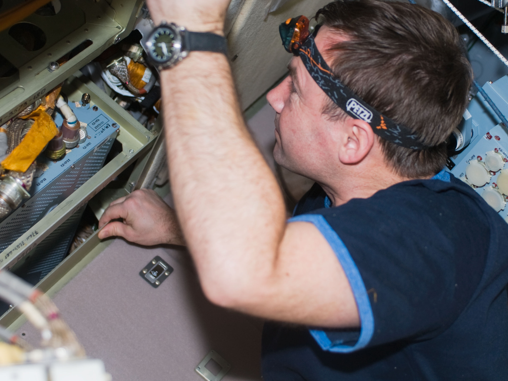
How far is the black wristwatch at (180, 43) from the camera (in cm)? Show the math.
Endpoints: (147, 56), (225, 38)
Physical span ≈ 8.0 cm
Span in pixels = √((225 − 147)² + (56 − 38)²) = 80 px
Focal length ≈ 890 px
Depth = focal length × physical span / span in pixels = 890 × 8.0 / 80 = 89.0 cm
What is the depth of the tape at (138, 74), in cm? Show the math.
Endpoints: (127, 65), (149, 80)
Physical span ≈ 5.1 cm
Span in pixels = √((149 − 127)² + (80 − 65)²) = 27 px
Depth = focal length × physical span / span in pixels = 890 × 5.1 / 27 = 168.1 cm
